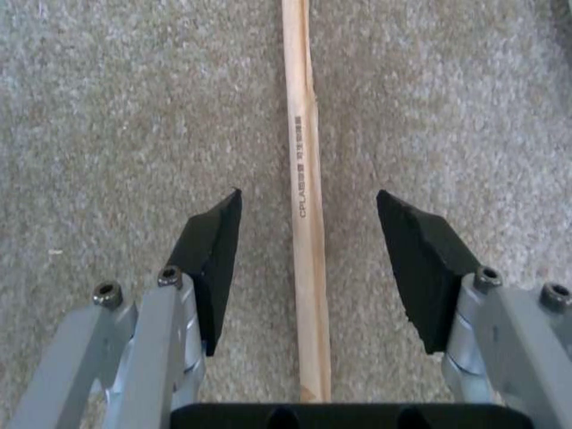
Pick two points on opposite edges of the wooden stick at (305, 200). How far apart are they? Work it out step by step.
Actual size ≈ 1.4 cm
Edges: (291, 201), (322, 200)
Apparent size = √((322 - 291)² + (201 - 200)²) = 31 px
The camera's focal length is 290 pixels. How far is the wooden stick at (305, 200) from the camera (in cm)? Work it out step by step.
Depth = focal length · actual size / apparent size = 290 · 1.4 / 31 = 13.1 cm
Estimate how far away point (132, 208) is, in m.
0.148
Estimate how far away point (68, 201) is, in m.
0.146
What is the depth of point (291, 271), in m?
0.151
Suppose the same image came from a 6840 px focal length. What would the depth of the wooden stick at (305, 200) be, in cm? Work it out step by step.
Depth = focal length · actual size / apparent size = 6840 · 1.4 / 31 = 308.9 cm
